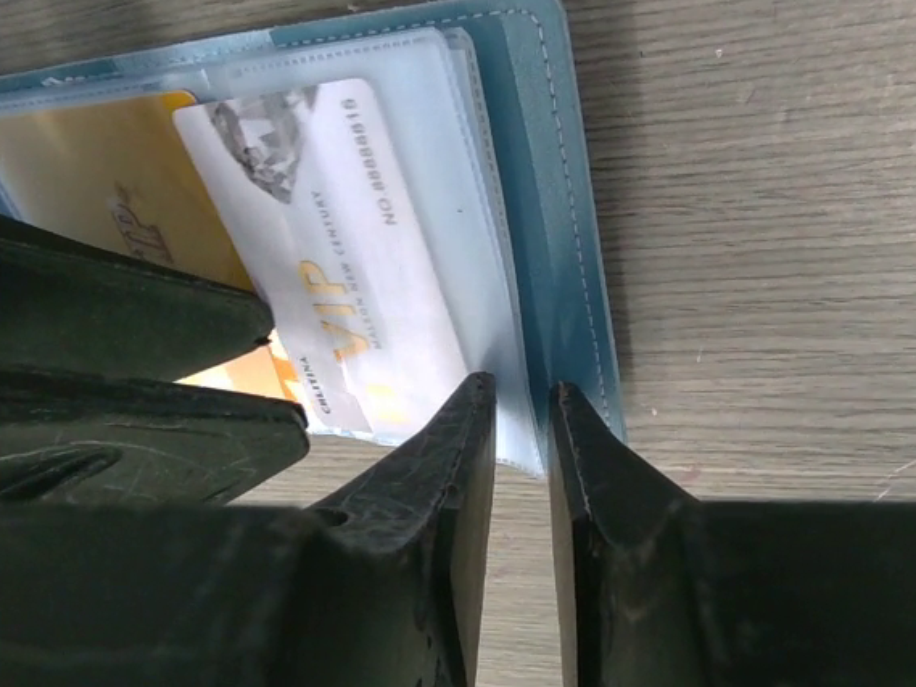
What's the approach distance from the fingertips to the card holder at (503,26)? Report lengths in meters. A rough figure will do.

0.03 meters

